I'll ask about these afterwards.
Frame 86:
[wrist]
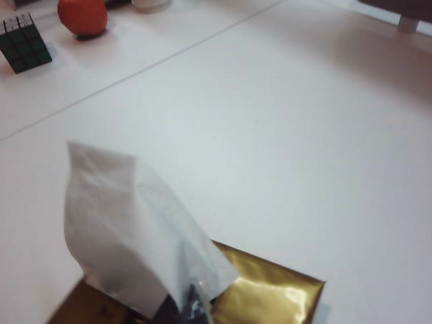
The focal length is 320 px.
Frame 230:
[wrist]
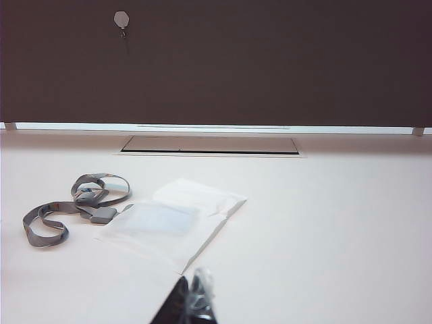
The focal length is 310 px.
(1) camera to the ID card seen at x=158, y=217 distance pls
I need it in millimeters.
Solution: 421
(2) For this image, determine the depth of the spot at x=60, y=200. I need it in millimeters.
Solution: 466
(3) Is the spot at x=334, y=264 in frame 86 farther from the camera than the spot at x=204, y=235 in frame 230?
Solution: no
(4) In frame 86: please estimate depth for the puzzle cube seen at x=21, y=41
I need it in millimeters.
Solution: 469
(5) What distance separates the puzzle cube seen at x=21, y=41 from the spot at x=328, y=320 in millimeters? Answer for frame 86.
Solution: 518
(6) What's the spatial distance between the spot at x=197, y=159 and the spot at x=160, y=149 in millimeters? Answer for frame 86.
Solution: 44
